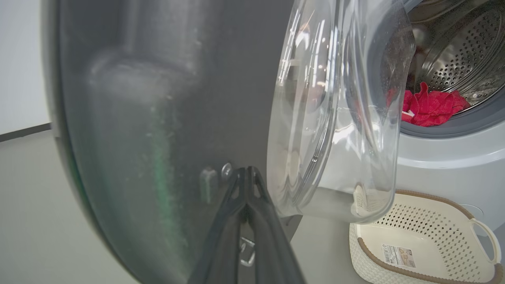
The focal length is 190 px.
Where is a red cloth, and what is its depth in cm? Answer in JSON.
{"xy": [430, 107], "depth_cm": 42.7}
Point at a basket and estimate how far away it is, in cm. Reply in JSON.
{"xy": [419, 247], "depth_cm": 47.5}
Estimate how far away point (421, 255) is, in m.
0.459
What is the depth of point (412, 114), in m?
0.431
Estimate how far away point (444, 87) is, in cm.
57.9
